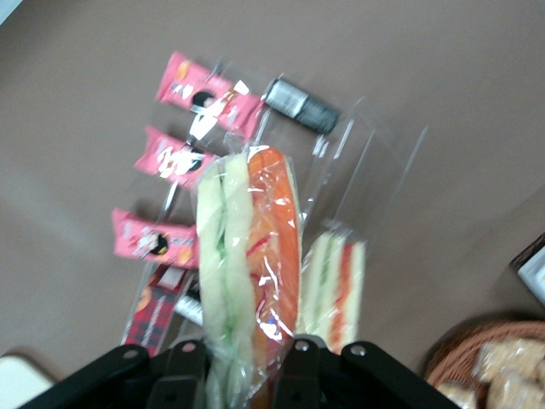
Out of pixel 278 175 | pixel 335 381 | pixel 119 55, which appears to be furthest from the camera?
pixel 119 55

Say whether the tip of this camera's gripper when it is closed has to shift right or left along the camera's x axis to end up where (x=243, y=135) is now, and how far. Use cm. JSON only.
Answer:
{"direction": "left", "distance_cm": 3.2}

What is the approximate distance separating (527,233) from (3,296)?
2.661 feet

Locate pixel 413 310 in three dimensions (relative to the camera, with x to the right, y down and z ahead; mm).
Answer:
(220, 170, 524)

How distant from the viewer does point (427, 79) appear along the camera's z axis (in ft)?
1.505

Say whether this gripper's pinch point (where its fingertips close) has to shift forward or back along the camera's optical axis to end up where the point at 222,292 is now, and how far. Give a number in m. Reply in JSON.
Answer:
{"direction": "back", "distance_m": 0.029}

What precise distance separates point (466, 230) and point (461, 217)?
23 mm

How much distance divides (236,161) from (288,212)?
3.7 centimetres

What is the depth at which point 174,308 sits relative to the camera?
1.290ft

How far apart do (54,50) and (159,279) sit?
336 mm

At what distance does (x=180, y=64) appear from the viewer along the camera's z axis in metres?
0.382

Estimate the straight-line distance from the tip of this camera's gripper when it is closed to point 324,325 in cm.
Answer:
14.6

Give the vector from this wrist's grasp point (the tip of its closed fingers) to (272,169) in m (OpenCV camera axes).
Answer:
(0.008, -0.071, 0.005)

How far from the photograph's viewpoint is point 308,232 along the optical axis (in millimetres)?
492

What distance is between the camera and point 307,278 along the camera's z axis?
308 millimetres

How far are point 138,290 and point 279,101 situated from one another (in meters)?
0.363

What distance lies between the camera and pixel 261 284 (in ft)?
0.412

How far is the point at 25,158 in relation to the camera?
18.07 inches

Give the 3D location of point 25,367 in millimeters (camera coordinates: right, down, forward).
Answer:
(-394, 255, 511)

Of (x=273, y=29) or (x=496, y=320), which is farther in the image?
(x=496, y=320)

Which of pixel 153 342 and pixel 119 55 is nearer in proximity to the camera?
pixel 153 342

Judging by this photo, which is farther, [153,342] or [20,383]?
[20,383]

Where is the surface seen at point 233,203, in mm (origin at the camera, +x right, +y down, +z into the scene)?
(-19, -1, 148)

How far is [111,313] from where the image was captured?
50.5 centimetres

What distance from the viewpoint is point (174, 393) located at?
80 mm

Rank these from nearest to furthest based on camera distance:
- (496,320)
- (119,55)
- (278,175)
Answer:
(278,175) < (119,55) < (496,320)

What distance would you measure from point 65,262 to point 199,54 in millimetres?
363
